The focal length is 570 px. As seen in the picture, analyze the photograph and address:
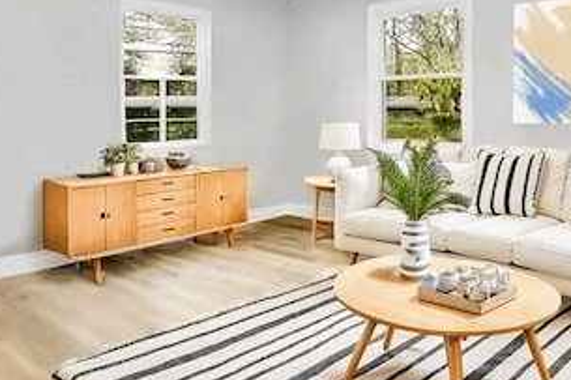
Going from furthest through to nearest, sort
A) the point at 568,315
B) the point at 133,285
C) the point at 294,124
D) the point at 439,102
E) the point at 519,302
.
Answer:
the point at 294,124 > the point at 439,102 > the point at 133,285 > the point at 568,315 > the point at 519,302

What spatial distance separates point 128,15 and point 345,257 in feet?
9.12

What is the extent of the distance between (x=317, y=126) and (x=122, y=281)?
8.66 feet

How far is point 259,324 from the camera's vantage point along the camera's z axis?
3.29 metres

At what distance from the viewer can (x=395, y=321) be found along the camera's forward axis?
219 centimetres

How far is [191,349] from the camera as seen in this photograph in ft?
9.88

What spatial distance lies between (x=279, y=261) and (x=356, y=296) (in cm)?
218

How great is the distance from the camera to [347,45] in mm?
5621

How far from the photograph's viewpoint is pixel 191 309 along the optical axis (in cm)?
362

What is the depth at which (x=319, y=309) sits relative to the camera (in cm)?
348

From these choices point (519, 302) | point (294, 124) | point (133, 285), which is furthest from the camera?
point (294, 124)

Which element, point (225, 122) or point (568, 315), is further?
point (225, 122)

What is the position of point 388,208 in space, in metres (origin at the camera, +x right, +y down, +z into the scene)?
(0.78, 0.13, 4.27)

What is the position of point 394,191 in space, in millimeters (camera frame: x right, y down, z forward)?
(520, 2, 2699)

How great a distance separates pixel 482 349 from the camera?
284 centimetres

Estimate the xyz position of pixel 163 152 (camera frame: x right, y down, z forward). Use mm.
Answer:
(-1080, -365, 5349)

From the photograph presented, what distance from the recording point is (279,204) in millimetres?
6360

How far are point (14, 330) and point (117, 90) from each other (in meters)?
2.18

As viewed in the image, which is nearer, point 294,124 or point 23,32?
point 23,32

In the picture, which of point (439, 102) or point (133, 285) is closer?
point (133, 285)

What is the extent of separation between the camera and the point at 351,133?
518 cm

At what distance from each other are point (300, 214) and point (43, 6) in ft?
10.5

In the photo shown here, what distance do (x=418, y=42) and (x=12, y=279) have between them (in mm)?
3767
